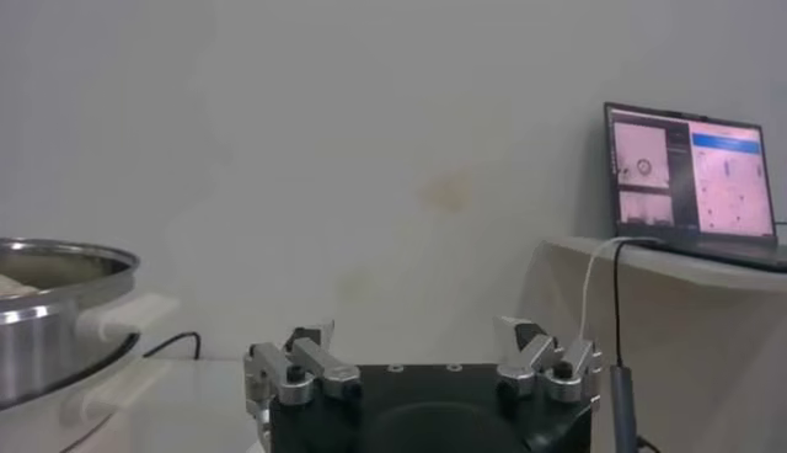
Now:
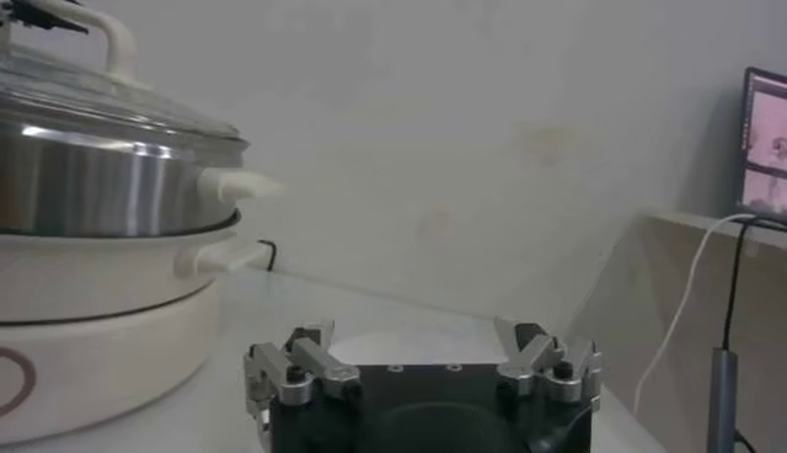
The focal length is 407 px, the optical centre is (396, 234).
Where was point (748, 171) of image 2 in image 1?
[621, 193]
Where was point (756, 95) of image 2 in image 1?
[616, 125]
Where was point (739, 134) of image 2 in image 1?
[608, 161]
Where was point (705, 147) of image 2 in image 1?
[585, 174]
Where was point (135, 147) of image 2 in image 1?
[5, 317]
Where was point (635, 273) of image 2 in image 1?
[549, 295]
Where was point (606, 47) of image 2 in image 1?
[485, 100]
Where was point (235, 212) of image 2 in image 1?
[131, 335]
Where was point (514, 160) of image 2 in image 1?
[421, 212]
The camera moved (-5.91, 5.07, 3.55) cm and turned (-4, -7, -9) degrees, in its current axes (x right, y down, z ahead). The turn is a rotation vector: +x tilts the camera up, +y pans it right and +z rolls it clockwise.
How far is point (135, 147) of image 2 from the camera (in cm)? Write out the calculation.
In image 1: (5, 317)
Lens distortion: small
Without the rotation = (5, 317) rotated by (4, 7, 9) degrees = (88, 229)
Disparity in y = 229 - 147 = 82 px
Pixels from centre = 229 - 234 = -5 px
Depth = (focal length · move down - pixels from centre · move ahead) / disparity = (407 · 5.07 - (-5) · 3.55) / 82 = (2063.49 - (-17.75)) / 82 = 2081.24 / 82 = 25.4 cm
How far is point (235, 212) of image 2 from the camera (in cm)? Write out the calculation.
In image 1: (131, 335)
Lens distortion: small
Without the rotation = (131, 335) rotated by (4, 7, 9) degrees = (190, 264)
Disparity in y = 264 - 212 = 52 px
Pixels from centre = 264 - 234 = 30 px
Depth = (focal length · move down - pixels from centre · move ahead) / disparity = (407 · 5.07 - 30 · 3.55) / 52 = (2063.49 - 106.5) / 52 = 1956.99 / 52 = 37.6 cm
